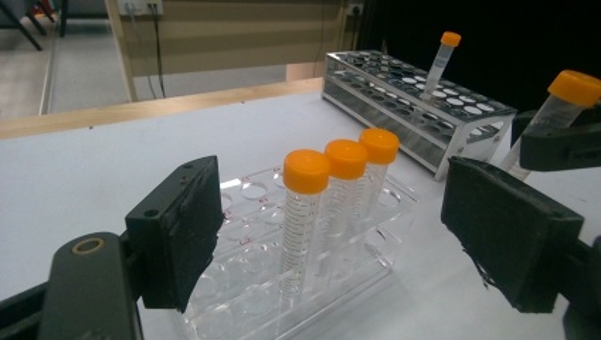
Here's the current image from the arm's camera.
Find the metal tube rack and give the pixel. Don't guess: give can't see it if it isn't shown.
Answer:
(417, 118)
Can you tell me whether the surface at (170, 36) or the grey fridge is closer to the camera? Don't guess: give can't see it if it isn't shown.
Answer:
can't see it
